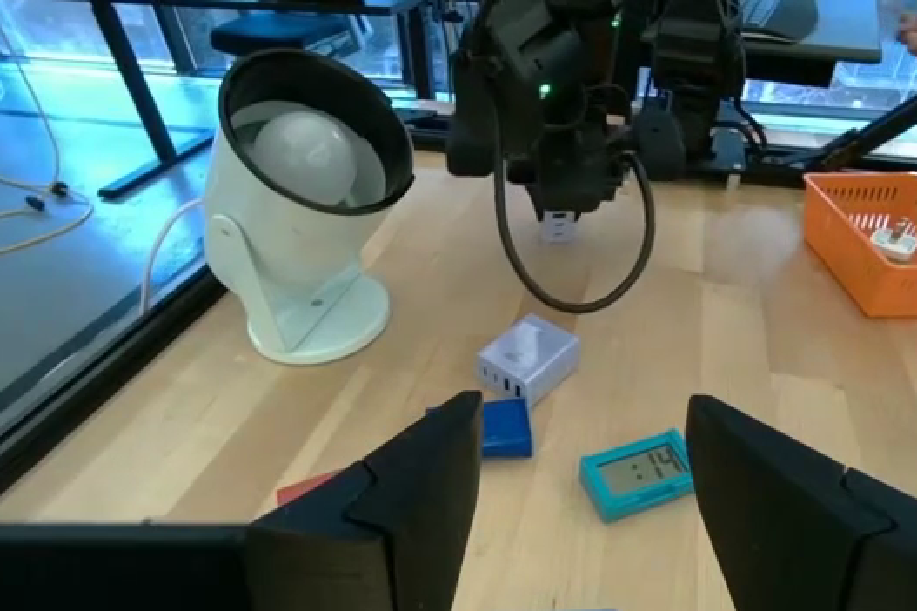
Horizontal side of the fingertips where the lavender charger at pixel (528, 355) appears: left
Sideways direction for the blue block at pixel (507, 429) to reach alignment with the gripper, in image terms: right.
